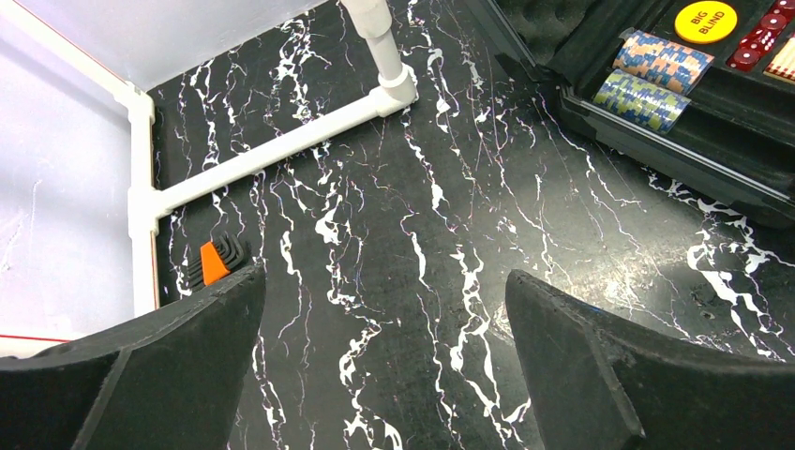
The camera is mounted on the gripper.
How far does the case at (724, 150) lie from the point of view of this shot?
Roughly 337 mm.
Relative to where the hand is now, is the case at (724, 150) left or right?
Right.
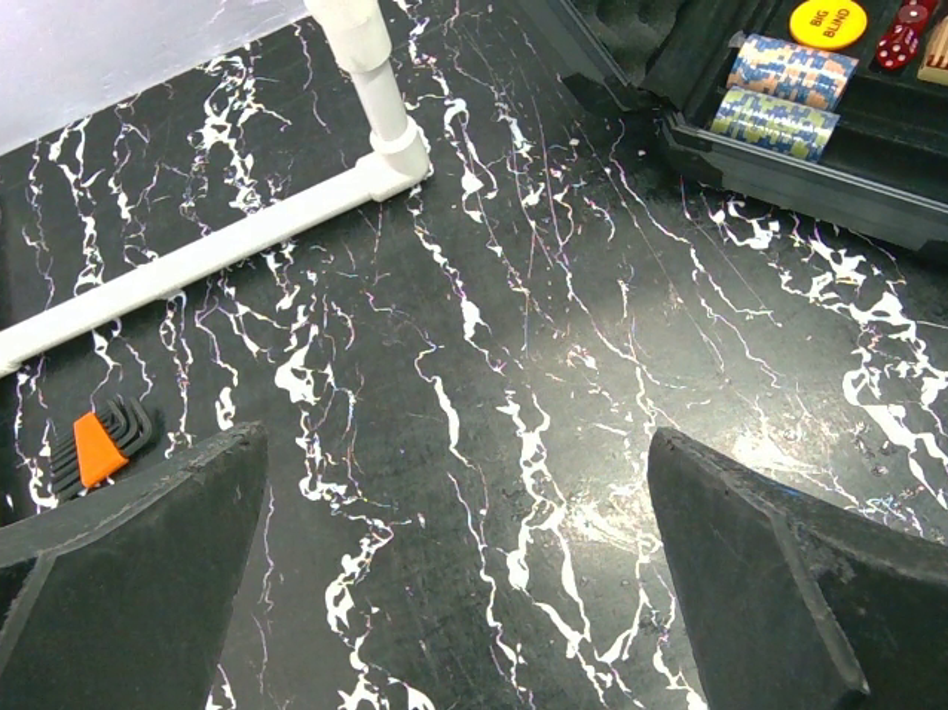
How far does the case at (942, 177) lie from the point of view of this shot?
Roughly 379 mm.
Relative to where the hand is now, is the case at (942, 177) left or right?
Right.
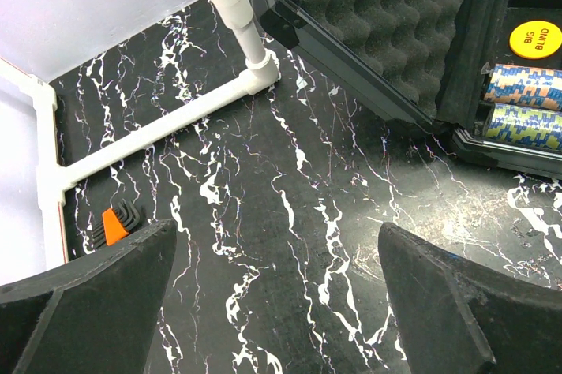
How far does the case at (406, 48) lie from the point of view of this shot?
Roughly 320 mm.
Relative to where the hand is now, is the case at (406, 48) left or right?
Right.
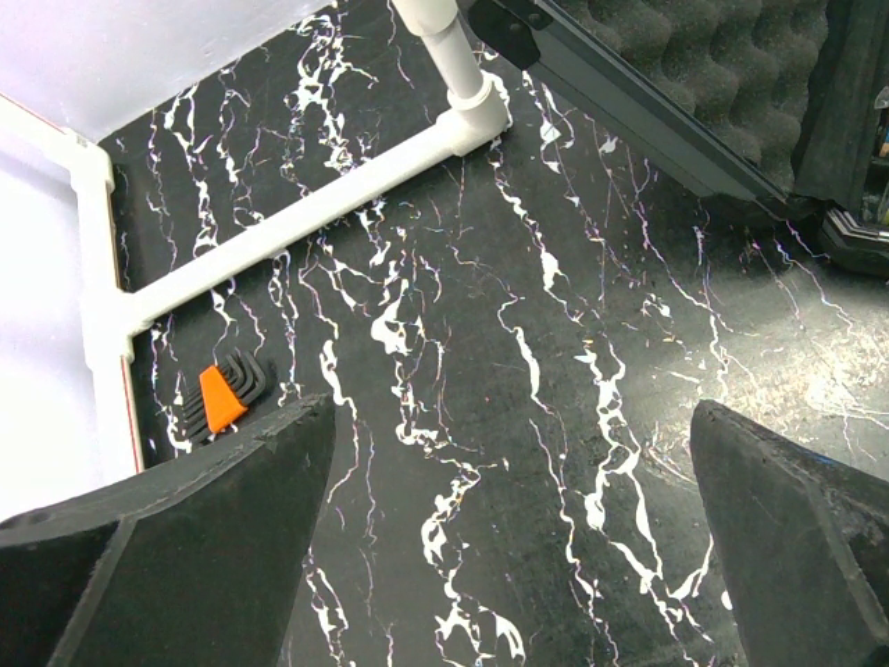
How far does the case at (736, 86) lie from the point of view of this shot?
Roughly 303 mm.
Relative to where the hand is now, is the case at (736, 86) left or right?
Right.
